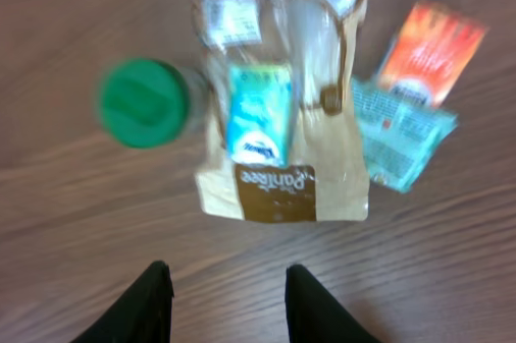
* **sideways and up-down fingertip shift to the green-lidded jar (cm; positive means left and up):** 6, 2
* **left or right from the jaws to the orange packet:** right
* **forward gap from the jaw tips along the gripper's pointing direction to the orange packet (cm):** 18
